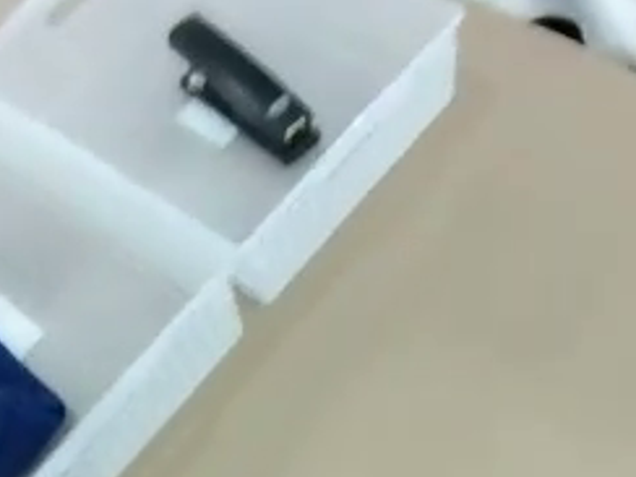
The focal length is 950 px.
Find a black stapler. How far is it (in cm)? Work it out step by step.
Location: (243, 87)
Endpoints: (221, 113), (262, 65)
Span in pixels = sqrt((262 - 221)^2 + (113 - 65)^2) = 63 px
Real span: about 4.1 cm
Distance from the camera = focal length * real span / span in pixels = 950 * 4.1 / 63 = 61.8 cm
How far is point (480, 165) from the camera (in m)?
0.571
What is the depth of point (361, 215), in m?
0.579
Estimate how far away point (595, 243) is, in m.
0.526
